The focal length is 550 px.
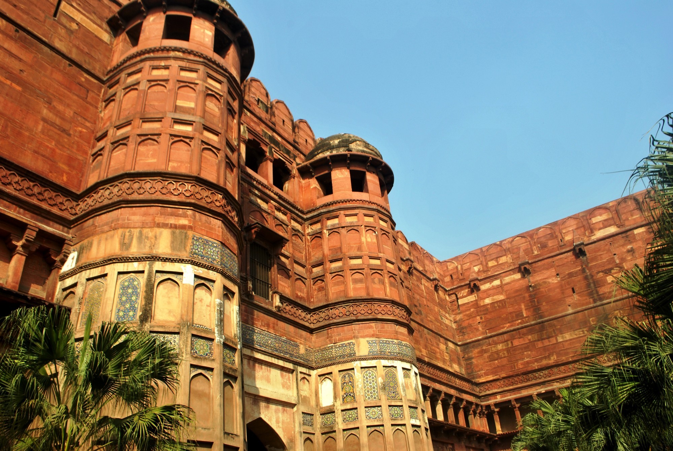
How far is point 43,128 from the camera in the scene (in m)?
10.8

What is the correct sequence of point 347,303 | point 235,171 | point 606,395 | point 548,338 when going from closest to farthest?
point 606,395 < point 235,171 < point 347,303 < point 548,338

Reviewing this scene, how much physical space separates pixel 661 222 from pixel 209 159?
8.25 m

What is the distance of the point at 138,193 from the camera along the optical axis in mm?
10227

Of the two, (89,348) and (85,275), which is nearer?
(89,348)

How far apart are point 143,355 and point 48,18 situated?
359 inches

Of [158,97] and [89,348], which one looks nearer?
[89,348]

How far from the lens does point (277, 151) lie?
58.3 feet

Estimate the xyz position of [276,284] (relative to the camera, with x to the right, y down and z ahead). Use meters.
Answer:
(-1.63, 1.61, 14.97)

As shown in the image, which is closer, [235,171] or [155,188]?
[155,188]

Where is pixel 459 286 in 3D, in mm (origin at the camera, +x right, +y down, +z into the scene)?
(6033, 2992, 27078)

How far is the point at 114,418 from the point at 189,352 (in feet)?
7.30

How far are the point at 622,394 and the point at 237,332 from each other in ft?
21.1

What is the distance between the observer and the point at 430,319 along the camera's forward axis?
23656 millimetres

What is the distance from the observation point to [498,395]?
2356 cm

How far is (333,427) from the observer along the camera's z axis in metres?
13.6

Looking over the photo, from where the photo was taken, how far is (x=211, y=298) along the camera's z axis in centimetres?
980

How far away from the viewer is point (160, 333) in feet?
28.8

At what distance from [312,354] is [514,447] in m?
6.28

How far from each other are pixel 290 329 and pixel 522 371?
13.3m

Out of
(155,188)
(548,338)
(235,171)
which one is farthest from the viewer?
(548,338)

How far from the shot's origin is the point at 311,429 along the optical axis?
1369 cm

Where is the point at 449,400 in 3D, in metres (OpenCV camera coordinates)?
(4.41, 6.82, 21.44)
